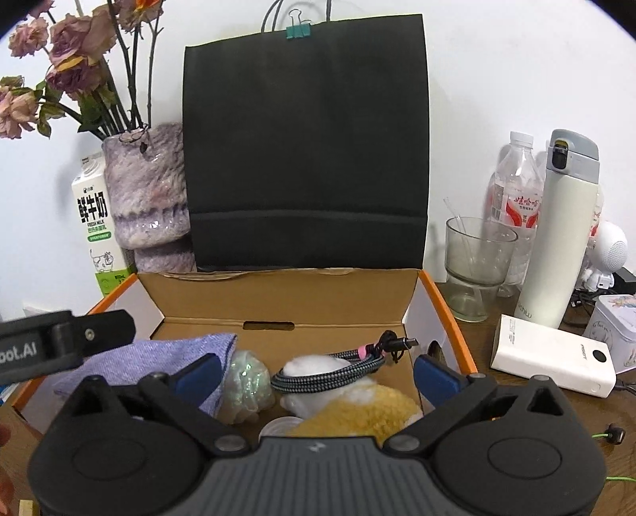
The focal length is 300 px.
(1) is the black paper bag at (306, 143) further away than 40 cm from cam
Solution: Nope
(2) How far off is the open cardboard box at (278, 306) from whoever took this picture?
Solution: The estimated depth of the open cardboard box at (278, 306) from the camera is 31.9 cm.
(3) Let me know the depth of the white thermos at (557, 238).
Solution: The depth of the white thermos at (557, 238) is 22.5 cm.
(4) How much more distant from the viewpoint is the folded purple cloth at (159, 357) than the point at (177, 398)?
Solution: With the point at (177, 398) set to zero depth, the folded purple cloth at (159, 357) sits at 12.9 cm.
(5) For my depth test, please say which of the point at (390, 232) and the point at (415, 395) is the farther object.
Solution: Between the point at (390, 232) and the point at (415, 395), the greater distance from the camera belongs to the point at (390, 232).
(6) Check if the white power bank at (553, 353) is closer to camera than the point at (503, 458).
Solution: Nope
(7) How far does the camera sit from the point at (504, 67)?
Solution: The point at (504, 67) sits 25.4 cm from the camera.
